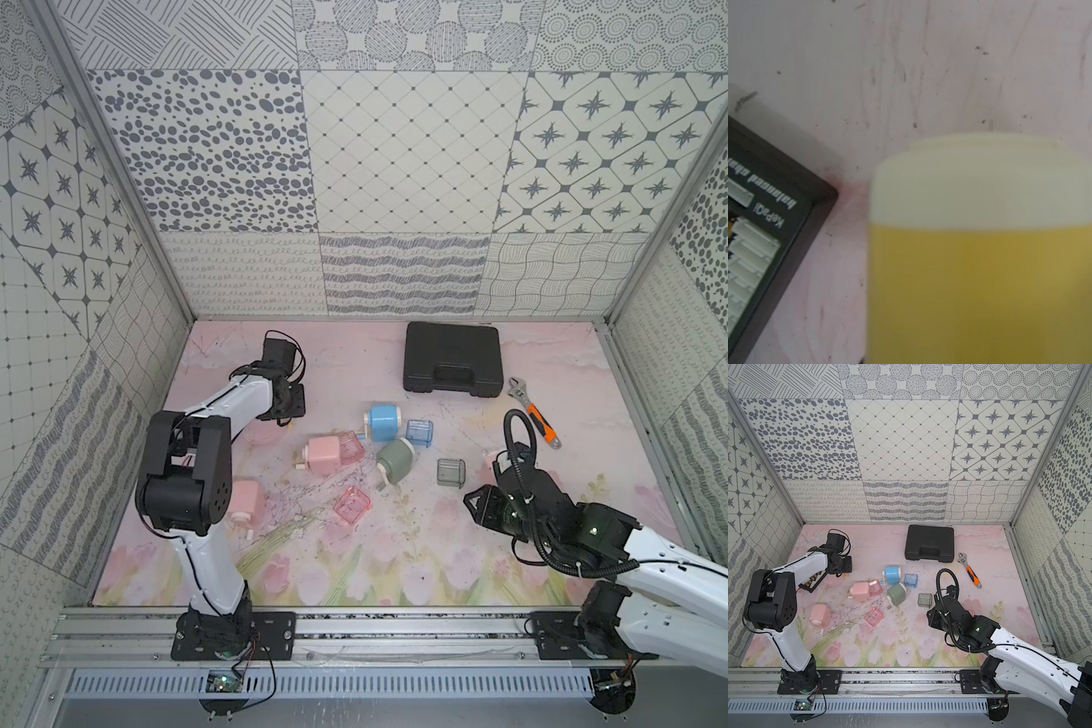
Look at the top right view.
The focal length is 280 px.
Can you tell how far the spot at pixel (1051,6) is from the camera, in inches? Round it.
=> 4 in.
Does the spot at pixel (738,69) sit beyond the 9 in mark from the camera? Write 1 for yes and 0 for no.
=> 0
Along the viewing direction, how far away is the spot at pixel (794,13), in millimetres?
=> 145 mm.
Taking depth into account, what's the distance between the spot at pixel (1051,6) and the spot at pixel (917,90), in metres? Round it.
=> 0.07 m.
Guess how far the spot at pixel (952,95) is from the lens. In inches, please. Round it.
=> 5 in.
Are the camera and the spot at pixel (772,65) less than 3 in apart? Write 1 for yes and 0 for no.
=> 0
